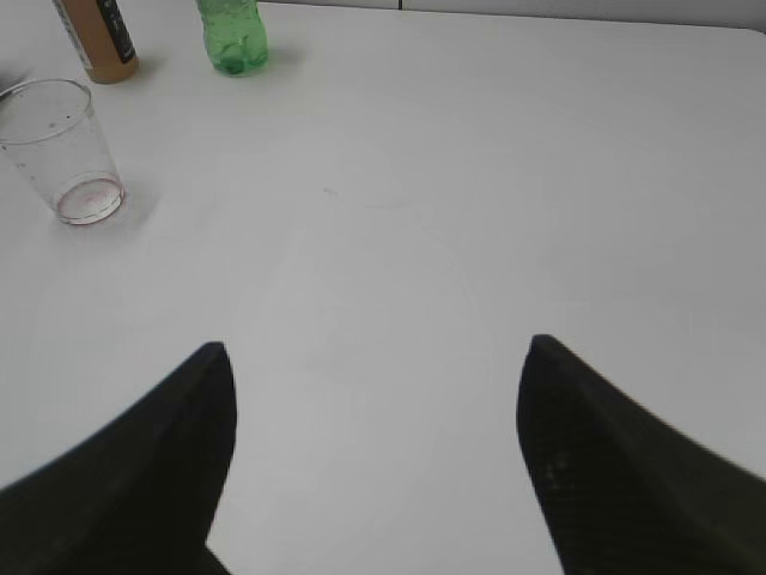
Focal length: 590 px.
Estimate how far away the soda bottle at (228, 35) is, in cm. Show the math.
Physical span ≈ 5.7 cm
Opposite edges: (205, 40), (264, 28)
Span in the image = √((264 - 205)² + (40 - 28)²) = 60 px
Depth = focal length × physical span / span in the image = 590 × 5.7 / 60 = 56.0 cm
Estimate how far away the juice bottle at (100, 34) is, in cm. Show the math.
Physical span ≈ 5.1 cm
Opposite edges: (74, 47), (125, 23)
Span in the image = √((125 - 74)² + (47 - 23)²) = 56 px
Depth = focal length × physical span / span in the image = 590 × 5.1 / 56 = 53.7 cm
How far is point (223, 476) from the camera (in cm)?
11.2
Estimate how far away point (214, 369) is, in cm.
10.4
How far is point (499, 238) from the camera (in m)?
0.437
